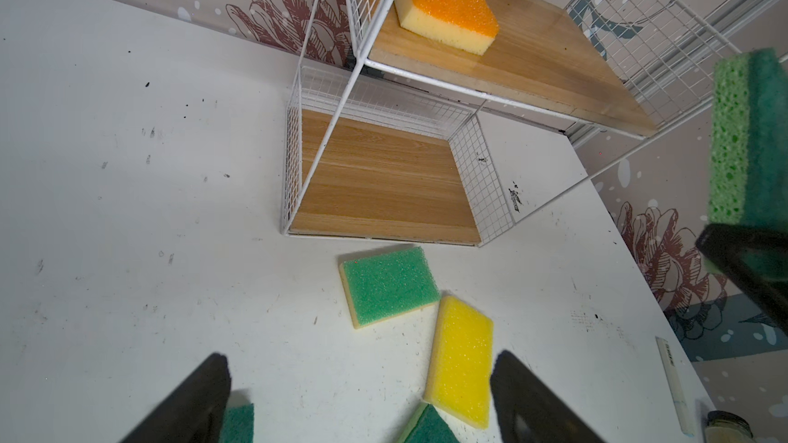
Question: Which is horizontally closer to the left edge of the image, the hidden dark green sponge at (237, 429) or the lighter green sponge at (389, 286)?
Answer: The hidden dark green sponge

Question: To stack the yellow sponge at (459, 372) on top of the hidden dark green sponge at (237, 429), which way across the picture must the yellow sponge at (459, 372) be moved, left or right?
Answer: Left

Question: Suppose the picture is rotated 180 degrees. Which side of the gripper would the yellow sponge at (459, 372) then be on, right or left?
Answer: Left

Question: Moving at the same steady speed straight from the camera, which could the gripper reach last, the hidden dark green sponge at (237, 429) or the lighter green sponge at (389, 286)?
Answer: The lighter green sponge

